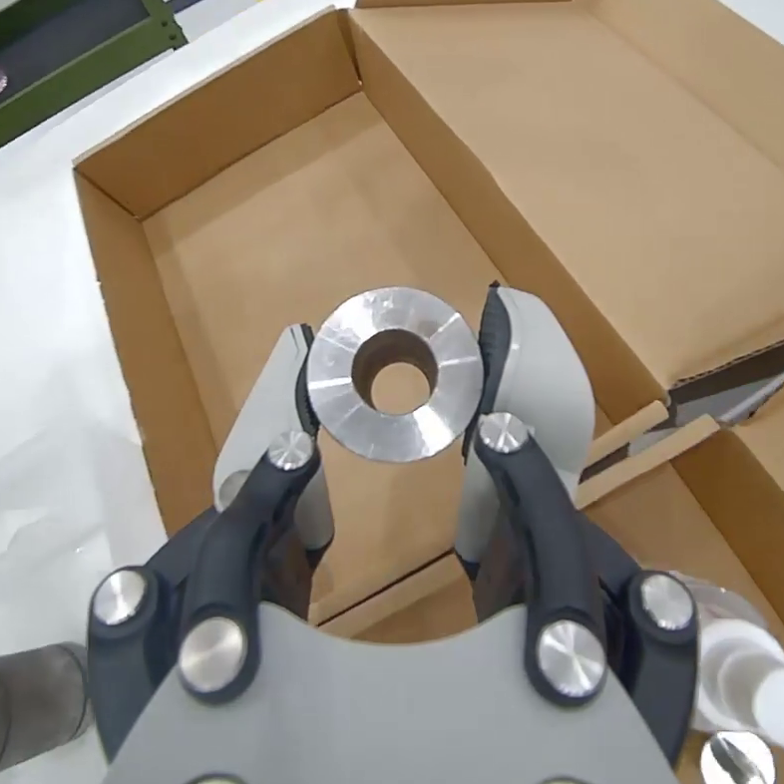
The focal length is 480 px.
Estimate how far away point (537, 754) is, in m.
0.05
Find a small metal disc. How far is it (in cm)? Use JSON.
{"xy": [738, 765], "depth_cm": 14.7}
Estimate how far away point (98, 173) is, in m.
0.32
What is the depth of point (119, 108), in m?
0.43
